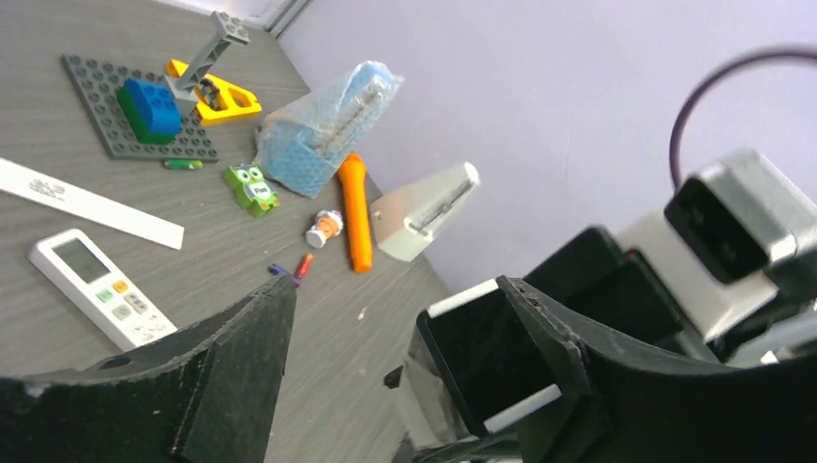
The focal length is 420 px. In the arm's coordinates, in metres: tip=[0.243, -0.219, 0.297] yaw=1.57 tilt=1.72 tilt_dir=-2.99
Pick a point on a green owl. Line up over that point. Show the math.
Green owl: pixel (256, 197)
Spot straight below the gripper: below the picture
Offset right in the picture ≈ -0.002 m
Offset up in the picture ≈ 0.336 m
Picture right, in the arm's axes = (cos(yaw), sin(yaw)) = (cos(1.57), sin(1.57)) = (0.001, 1.000)
Picture up, in the arm's axes = (-sin(yaw), cos(yaw)) = (-1.000, 0.001)
Move = offset right · picture right + offset up · picture up = -0.002 · (0.001, 1.000) + 0.336 · (-1.000, 0.001) = (-0.336, -0.002) m
Goal = tip + move = (0.243, -0.219) + (-0.336, -0.002) = (-0.093, -0.221) m
Distance to move = √((-0.336)² + (-0.002)²) = 0.336 m
Lined up before the move (within 0.02 m)? 0.336 ≥ 0.02, so no
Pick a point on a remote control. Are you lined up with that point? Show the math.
Remote control: pixel (66, 256)
Spot straight below the gripper: below the picture
Offset right in the picture ≈ -0.109 m
Offset up in the picture ≈ 0.136 m
Picture right, in the arm's axes = (cos(yaw), sin(yaw)) = (cos(1.57), sin(1.57)) = (0.001, 1.000)
Picture up, in the arm's axes = (-sin(yaw), cos(yaw)) = (-1.000, 0.001)
Move = offset right · picture right + offset up · picture up = -0.109 · (0.001, 1.000) + 0.136 · (-1.000, 0.001) = (-0.136, -0.109) m
Goal = tip + move = (0.243, -0.219) + (-0.136, -0.109) = (0.107, -0.328) m
Distance to move = √((-0.136)² + (-0.109)²) = 0.174 m
Lined up (within 0.02 m)? 0.174 ≥ 0.02, so no
